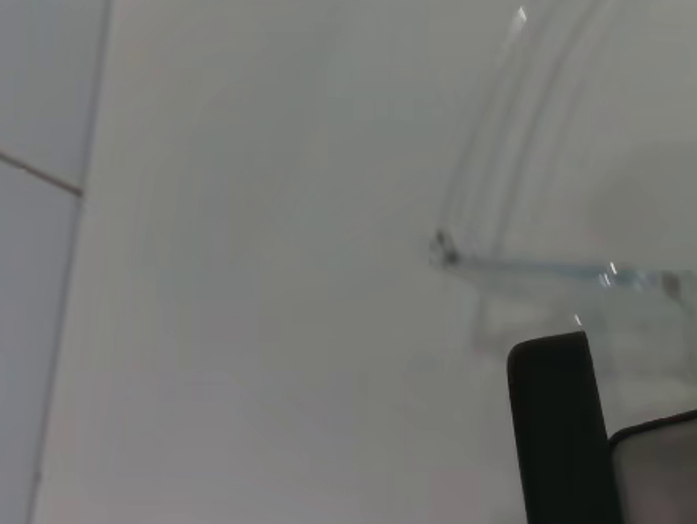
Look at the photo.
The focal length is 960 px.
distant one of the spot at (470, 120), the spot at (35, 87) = spot at (35, 87)
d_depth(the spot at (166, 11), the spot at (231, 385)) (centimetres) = 11.6
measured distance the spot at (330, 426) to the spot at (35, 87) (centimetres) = 23.1
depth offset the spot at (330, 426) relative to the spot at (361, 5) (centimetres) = -6.4
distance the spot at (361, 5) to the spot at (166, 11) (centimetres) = 13.1
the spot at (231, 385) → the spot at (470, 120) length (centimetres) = 12.9
